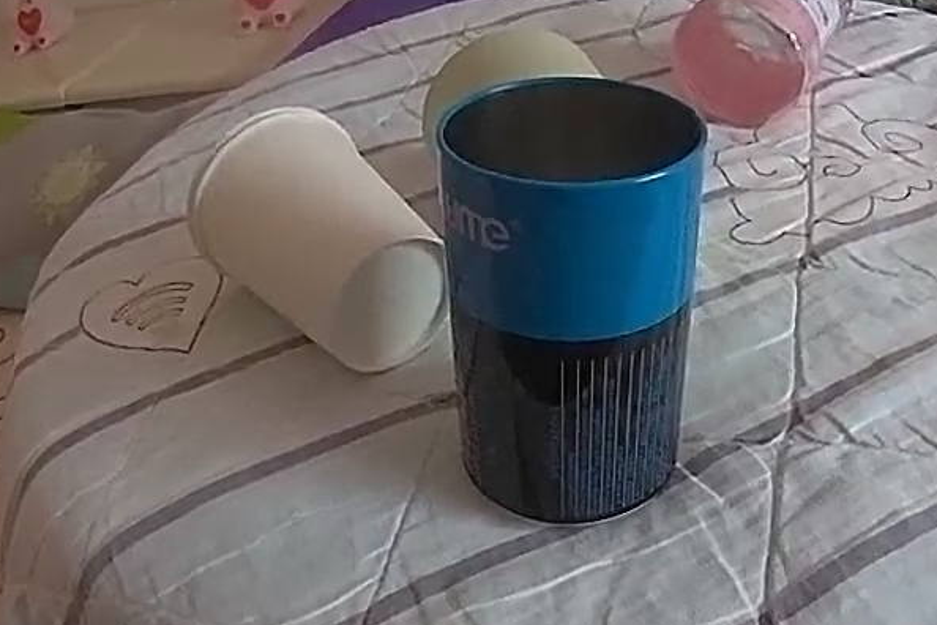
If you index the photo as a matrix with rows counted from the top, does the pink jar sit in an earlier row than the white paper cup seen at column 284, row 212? yes
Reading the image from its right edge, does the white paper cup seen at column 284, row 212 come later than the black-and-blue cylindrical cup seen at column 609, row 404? yes
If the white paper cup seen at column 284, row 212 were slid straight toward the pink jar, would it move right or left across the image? right
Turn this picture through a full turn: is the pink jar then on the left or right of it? right
